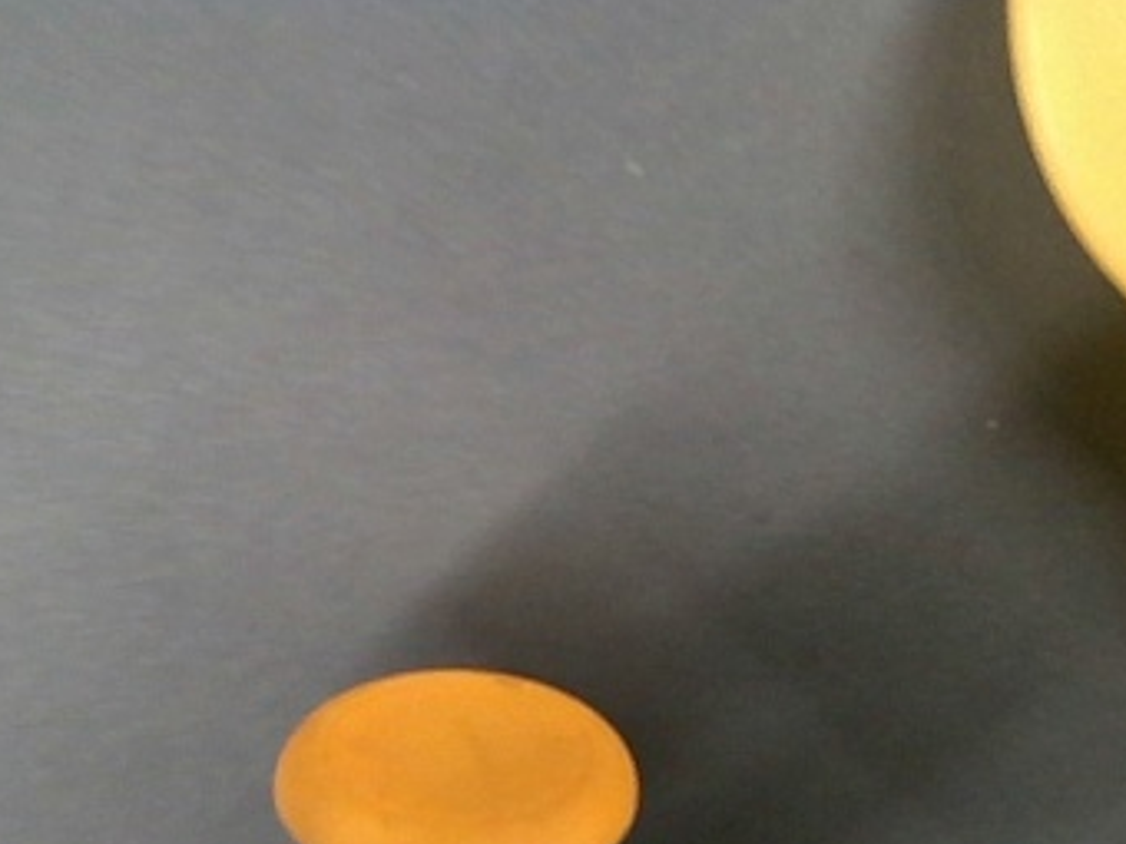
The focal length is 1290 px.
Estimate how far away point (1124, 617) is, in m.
0.15
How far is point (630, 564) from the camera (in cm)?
15.6
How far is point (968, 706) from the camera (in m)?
0.16
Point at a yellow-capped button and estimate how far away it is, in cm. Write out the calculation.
Pixel: (455, 789)
Opposite edges: (276, 796), (640, 796)
Size in pixels = 640 - 276 = 364 px
Real size ~ 3.8 cm
Depth = focal length * real size / size in pixels = 1290 * 3.8 / 364 = 13.5 cm
